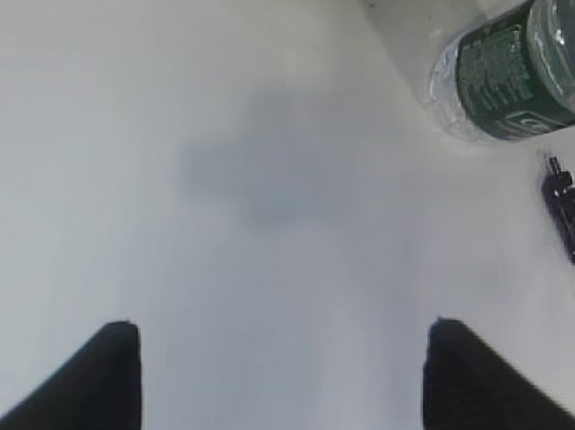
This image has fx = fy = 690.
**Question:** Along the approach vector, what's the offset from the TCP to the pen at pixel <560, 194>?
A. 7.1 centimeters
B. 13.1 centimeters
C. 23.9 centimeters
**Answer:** C. 23.9 centimeters

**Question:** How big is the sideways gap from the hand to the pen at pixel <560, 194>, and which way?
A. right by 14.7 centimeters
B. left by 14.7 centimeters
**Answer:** A. right by 14.7 centimeters

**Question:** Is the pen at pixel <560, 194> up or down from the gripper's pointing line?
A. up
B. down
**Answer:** B. down

